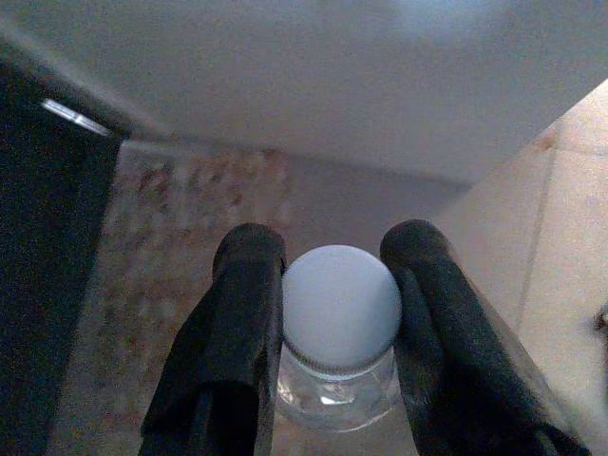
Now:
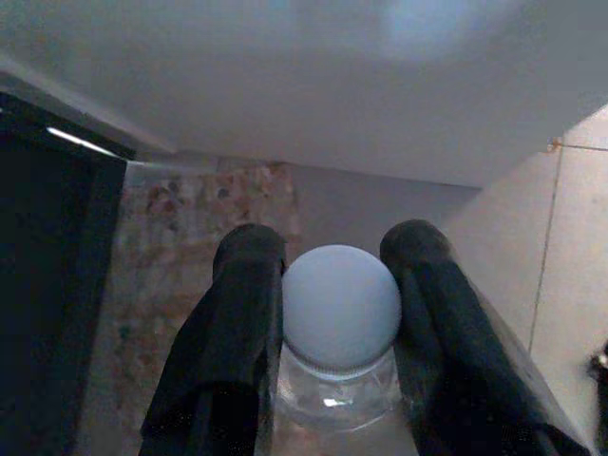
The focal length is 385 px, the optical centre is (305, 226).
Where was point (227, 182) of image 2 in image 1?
[220, 168]
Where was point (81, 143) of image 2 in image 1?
[75, 120]
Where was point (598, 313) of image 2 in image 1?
[583, 313]
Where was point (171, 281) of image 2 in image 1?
[159, 264]
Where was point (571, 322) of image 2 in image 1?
[556, 321]
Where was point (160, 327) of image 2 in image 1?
[145, 309]
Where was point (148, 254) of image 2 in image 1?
[138, 236]
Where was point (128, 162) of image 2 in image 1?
[122, 143]
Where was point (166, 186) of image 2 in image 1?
[159, 169]
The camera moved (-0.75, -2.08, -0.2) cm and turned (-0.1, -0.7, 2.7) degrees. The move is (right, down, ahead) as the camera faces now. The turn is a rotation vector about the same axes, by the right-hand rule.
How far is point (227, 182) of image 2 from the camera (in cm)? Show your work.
Match in image 1: (220, 168)
Lens distortion: small
Corrected for the turn = (220, 168) rotated by (0.1, 0.7, -2.7) degrees = (222, 171)
Parallax in y = 171 - 182 = -11 px
Pixels from centre = 171 - 226 = -55 px
Depth = (focal length * move down - pixels from centre * move ahead) / parallax = (385 * (-2.08) - (-55) * (-0.2)) / (-11) = (-800.8 - 11) / (-11) = -811.8 / (-11) = 73.8 cm
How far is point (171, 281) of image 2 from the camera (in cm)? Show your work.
Match in image 1: (159, 264)
Lens distortion: small
Corrected for the turn = (159, 264) rotated by (0.1, 0.7, -2.7) degrees = (166, 270)
Parallax in y = 270 - 281 = -11 px
Pixels from centre = 270 - 226 = 44 px
Depth = (focal length * move down - pixels from centre * move ahead) / parallax = (385 * (-2.08) - 44 * (-0.2)) / (-11) = (-800.8 - (-8.8)) / (-11) = -792 / (-11) = 72.0 cm
